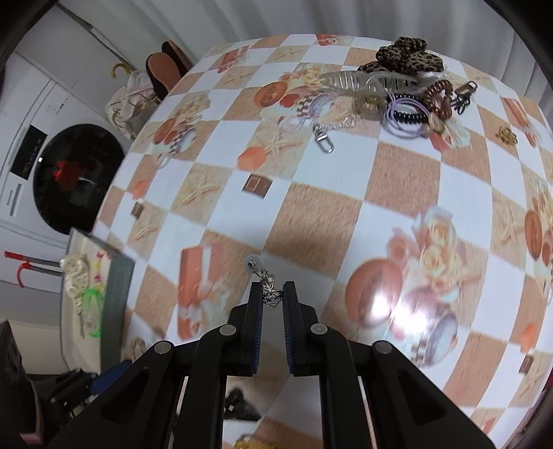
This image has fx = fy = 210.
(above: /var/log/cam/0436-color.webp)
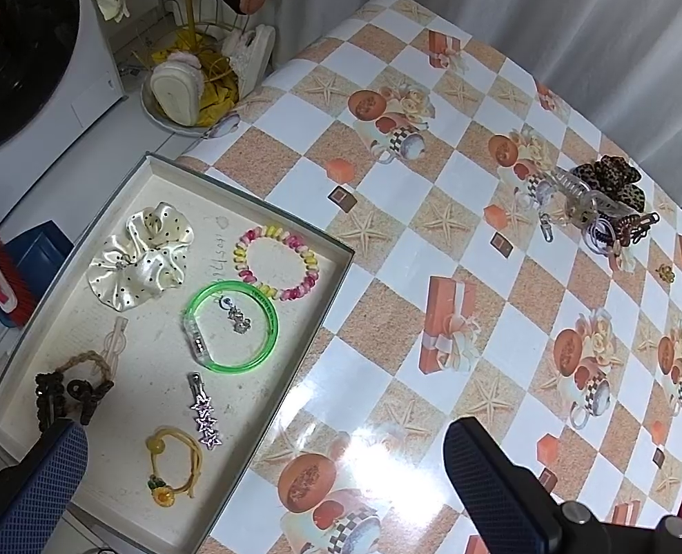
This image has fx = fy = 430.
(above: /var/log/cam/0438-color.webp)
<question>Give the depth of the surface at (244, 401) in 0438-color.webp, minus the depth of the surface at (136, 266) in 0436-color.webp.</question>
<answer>101 mm</answer>
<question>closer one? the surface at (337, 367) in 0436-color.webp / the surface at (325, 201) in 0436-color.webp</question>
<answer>the surface at (337, 367) in 0436-color.webp</answer>
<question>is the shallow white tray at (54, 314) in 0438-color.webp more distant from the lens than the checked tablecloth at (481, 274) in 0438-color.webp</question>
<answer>no</answer>
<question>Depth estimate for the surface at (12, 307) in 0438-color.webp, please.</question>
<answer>649 mm</answer>
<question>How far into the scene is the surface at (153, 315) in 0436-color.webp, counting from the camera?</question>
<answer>199 mm</answer>
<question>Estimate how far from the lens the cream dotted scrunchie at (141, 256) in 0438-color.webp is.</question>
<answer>328 mm</answer>
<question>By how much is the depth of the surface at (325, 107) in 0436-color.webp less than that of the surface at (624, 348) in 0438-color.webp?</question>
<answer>240 mm</answer>
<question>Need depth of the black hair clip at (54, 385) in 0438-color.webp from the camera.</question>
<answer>281 mm</answer>
